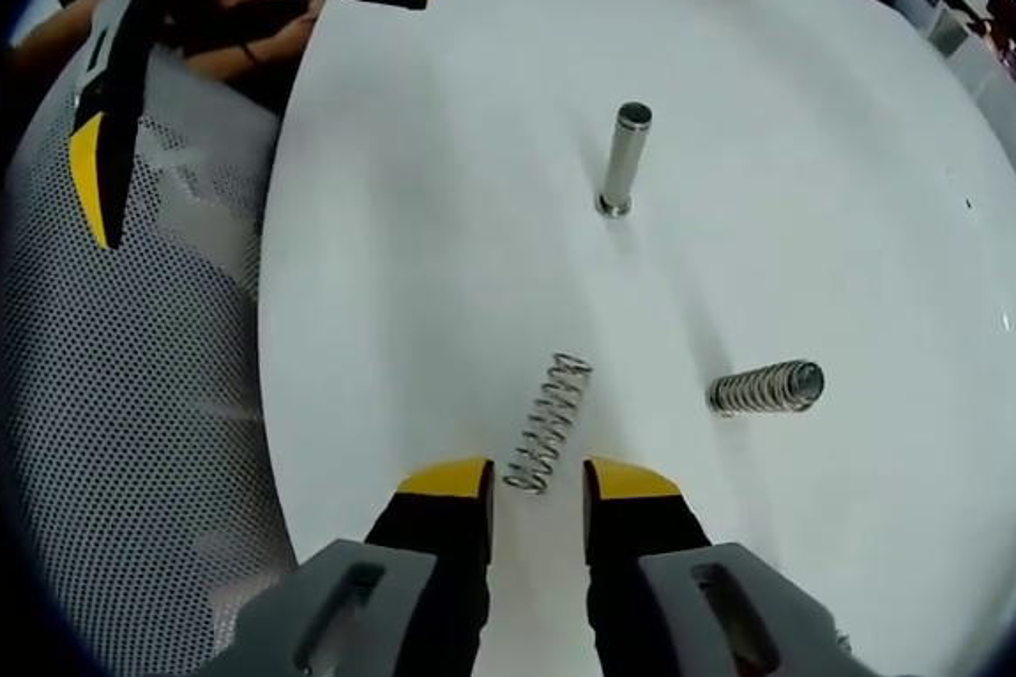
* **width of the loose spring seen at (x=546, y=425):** 1.7cm
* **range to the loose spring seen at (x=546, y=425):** 13.3cm
